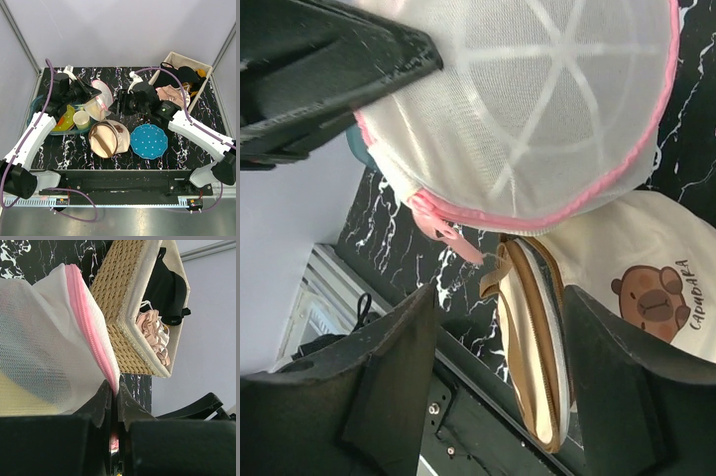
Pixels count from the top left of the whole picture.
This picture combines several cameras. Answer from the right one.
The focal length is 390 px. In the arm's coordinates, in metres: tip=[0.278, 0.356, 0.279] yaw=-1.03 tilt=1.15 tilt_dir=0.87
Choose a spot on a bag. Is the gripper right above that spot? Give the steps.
Bag: at (548, 99)
Going straight down, the gripper lands at: (631, 297)
Offset right in the picture ≈ 0.019 m, ignoring height (the point only appears left of the landing spot because of the viewpoint)
Offset up in the picture ≈ 0.078 m
Picture right, in the arm's axes = (cos(yaw), sin(yaw)) = (cos(-1.03), sin(-1.03)) = (0.515, -0.857)
Picture up, in the arm's axes = (-sin(yaw), cos(yaw)) = (0.857, 0.515)
Move = offset right · picture right + offset up · picture up = 0.019 · (0.515, -0.857) + 0.078 · (0.857, 0.515) = (0.077, 0.024) m
Target = tip + move = (0.278, 0.356) + (0.077, 0.024) = (0.355, 0.380) m
Distance to move = √(0.077² + 0.024²) = 0.081 m
Lined up (within 0.02 m)? 0.081 ≥ 0.02, so no
